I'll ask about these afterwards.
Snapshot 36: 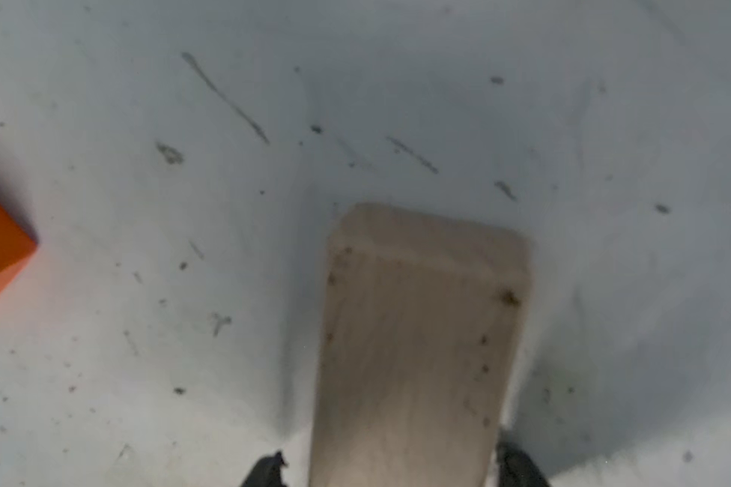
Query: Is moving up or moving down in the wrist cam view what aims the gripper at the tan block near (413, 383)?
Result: up
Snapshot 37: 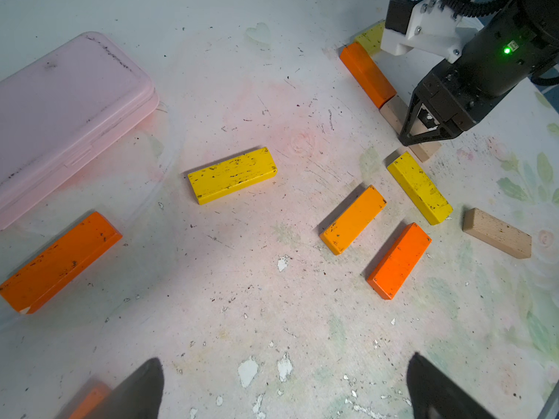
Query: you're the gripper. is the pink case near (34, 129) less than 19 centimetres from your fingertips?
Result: Nope
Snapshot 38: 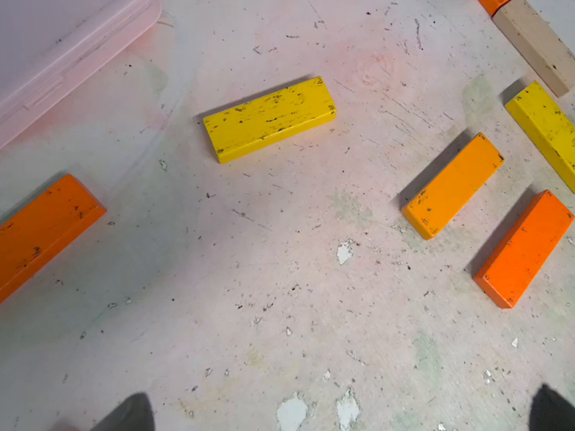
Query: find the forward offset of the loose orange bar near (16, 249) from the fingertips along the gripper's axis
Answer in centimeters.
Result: 11.7
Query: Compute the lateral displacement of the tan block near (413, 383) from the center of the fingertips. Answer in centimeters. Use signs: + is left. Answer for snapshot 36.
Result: -0.4
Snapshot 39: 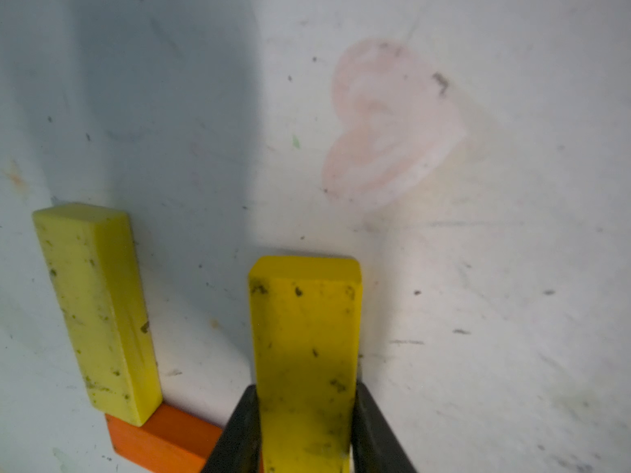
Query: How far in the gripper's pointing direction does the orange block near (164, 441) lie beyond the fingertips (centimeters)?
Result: 0.5
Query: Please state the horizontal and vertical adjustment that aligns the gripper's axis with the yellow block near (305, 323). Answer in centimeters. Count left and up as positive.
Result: -0.1, 3.7
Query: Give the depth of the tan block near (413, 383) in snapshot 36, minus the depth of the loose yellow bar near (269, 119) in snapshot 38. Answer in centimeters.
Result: -18.8
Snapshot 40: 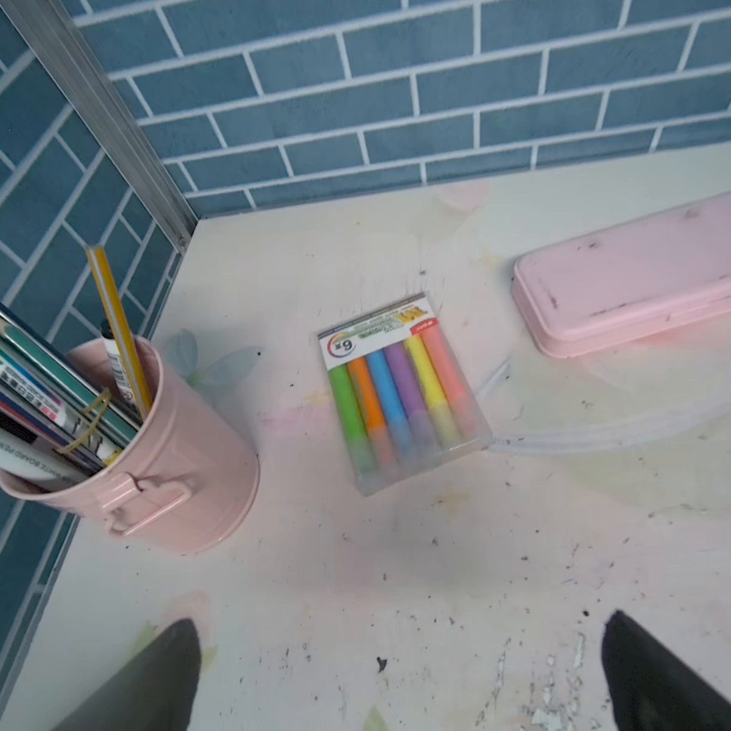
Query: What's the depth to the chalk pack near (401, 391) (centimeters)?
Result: 30.7
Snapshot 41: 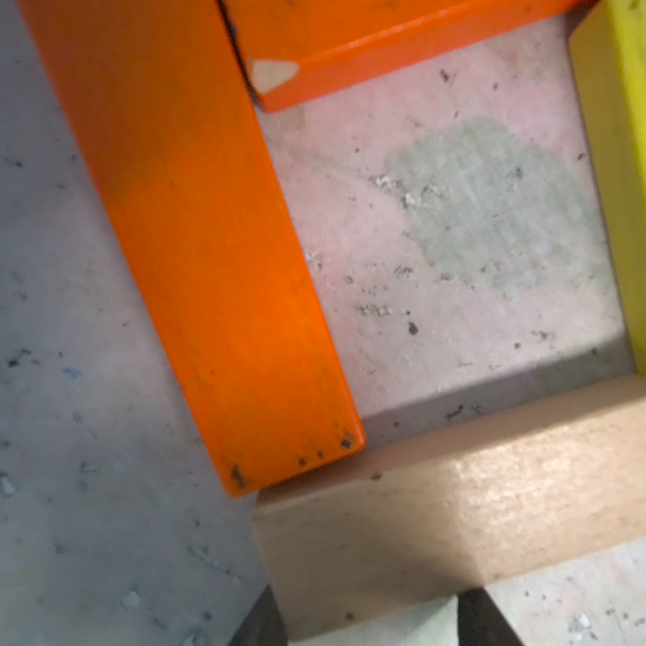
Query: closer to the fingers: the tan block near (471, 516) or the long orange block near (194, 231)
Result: tan block
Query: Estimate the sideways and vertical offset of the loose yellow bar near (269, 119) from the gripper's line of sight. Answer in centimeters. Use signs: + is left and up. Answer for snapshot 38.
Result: 5.0, 0.1
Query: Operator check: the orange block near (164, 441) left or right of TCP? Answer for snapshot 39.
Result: left
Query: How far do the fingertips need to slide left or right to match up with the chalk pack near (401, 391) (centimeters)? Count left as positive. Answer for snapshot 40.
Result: -0.1
